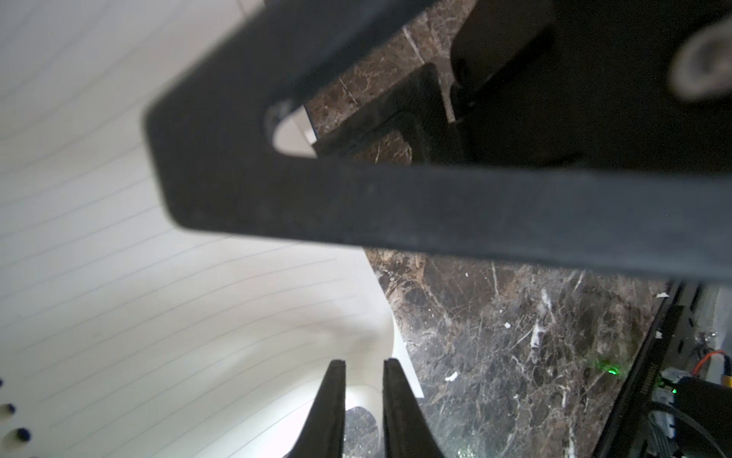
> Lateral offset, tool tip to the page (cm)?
Looks like 8.2 cm to the left.
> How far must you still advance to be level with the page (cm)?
1.7 cm in the pointing direction.
